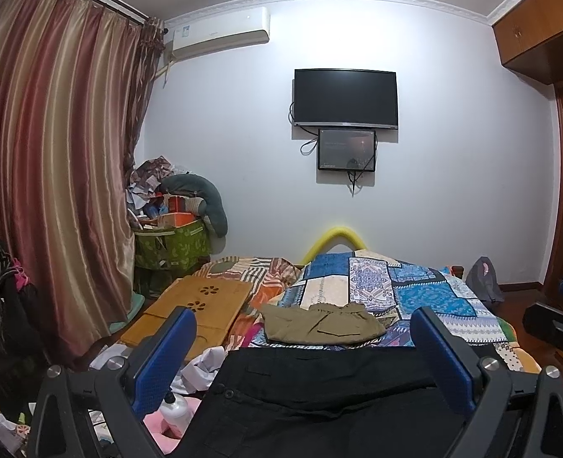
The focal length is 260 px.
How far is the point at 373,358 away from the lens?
1.549 ft

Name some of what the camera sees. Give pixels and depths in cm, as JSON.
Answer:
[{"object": "black pants", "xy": [323, 410], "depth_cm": 33.9}, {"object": "patchwork quilt", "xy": [424, 297], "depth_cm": 76.8}]

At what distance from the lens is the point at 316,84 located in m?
1.581

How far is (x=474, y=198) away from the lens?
61.96 inches

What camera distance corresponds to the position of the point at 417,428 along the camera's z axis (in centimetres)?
25.5

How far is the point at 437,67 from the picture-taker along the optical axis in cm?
141.6

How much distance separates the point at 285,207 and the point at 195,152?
0.852 m

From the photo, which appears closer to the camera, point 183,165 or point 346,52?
point 346,52

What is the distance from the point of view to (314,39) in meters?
1.553

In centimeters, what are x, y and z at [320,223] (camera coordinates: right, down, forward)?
(28.1, -4.2, 186.0)

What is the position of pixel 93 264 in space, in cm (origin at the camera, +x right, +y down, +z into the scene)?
(-117.9, 20.4, 128.0)

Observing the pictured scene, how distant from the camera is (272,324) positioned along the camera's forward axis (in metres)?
0.677

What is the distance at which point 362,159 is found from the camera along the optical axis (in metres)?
1.633

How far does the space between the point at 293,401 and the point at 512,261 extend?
2383 millimetres

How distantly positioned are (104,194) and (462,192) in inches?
100.43

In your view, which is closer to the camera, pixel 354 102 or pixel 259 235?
pixel 354 102

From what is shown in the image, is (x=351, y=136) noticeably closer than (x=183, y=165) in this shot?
Yes

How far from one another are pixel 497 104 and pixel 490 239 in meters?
1.155
